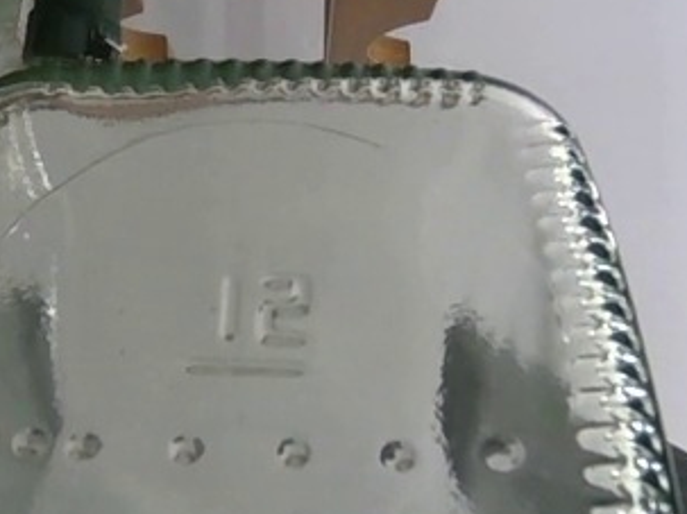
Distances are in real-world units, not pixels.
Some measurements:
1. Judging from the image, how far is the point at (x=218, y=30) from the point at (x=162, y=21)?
0.045 m
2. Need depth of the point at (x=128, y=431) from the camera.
0.065 m
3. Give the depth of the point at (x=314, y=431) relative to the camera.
0.066 m
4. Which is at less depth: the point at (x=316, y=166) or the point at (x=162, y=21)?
the point at (x=316, y=166)
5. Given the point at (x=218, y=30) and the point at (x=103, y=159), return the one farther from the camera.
the point at (x=218, y=30)
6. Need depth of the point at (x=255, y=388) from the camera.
0.067 m
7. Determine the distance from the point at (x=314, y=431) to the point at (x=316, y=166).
0.021 m
